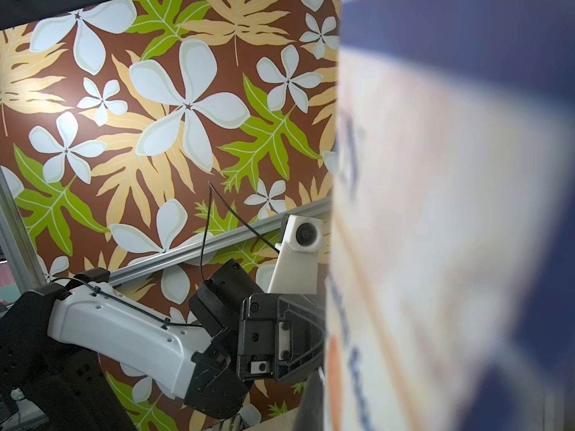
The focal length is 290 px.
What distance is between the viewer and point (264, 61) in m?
0.68

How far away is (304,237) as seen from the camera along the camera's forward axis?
282 mm

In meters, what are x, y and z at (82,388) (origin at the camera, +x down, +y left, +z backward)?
(0.209, 0.261, -0.397)

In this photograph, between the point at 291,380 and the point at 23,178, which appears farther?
the point at 23,178

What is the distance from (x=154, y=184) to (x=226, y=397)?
0.50 m

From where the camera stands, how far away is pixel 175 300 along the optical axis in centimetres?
70.1

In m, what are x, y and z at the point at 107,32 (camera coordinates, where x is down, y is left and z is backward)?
(-0.365, 0.380, -0.676)

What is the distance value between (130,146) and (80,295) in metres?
0.40

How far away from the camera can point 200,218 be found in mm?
694

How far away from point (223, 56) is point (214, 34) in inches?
1.85

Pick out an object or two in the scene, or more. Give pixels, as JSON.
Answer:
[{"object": "menu", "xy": [422, 278]}]

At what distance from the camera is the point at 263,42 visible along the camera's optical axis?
2.227 feet

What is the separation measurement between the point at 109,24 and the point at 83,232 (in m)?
0.42

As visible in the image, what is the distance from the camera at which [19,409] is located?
3.672 feet

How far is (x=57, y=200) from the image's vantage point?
2.268ft

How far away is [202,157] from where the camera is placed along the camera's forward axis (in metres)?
0.69

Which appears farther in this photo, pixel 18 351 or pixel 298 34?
pixel 298 34

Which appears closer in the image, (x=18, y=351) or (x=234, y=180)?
(x=18, y=351)
